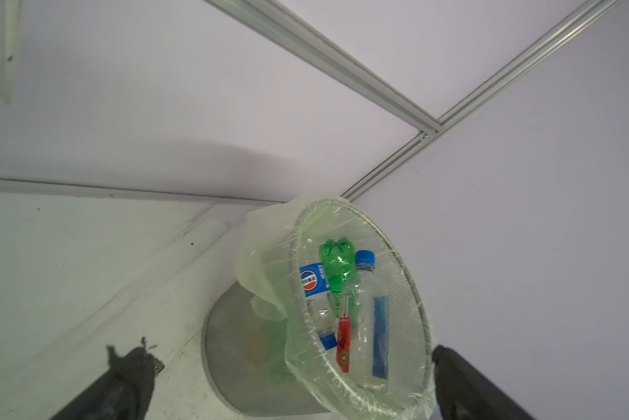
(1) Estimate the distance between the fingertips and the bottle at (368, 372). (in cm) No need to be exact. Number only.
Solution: 33
